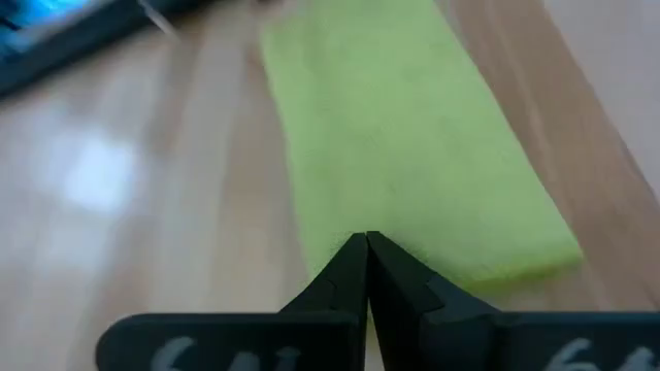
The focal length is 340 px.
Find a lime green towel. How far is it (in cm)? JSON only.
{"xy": [410, 170], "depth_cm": 12.5}
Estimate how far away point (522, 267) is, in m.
0.098
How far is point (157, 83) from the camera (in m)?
0.271
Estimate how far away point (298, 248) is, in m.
0.145
